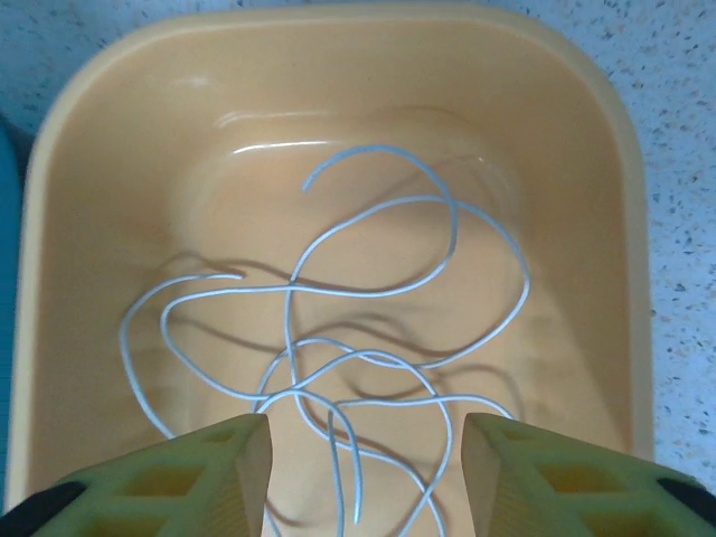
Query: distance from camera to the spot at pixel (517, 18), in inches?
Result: About 4.4 inches
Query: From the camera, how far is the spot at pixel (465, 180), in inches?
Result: About 6.6 inches
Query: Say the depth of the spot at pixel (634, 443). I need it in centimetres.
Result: About 10.3 centimetres
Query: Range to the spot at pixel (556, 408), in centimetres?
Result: About 14.2 centimetres
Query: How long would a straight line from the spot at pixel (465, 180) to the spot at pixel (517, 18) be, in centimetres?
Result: About 6.4 centimetres
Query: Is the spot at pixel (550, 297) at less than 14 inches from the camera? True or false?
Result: True
